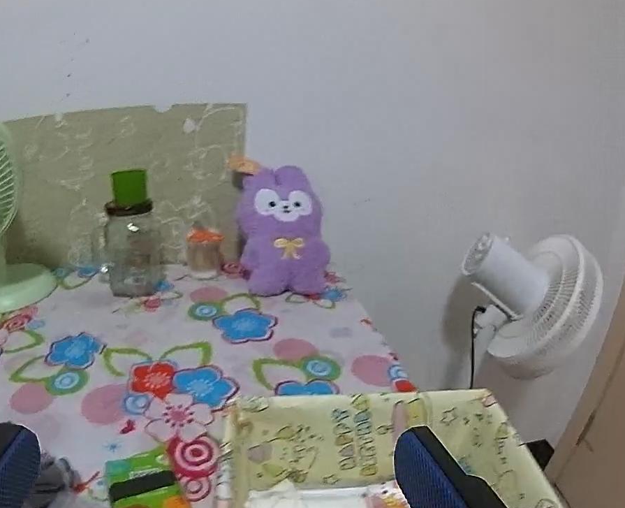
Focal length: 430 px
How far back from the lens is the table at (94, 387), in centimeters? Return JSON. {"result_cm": 38.8}
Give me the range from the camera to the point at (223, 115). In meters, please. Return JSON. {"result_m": 0.682}
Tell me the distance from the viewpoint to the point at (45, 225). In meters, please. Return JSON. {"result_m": 0.658}
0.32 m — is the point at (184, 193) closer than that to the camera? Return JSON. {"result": false}
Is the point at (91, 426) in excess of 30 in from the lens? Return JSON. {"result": false}
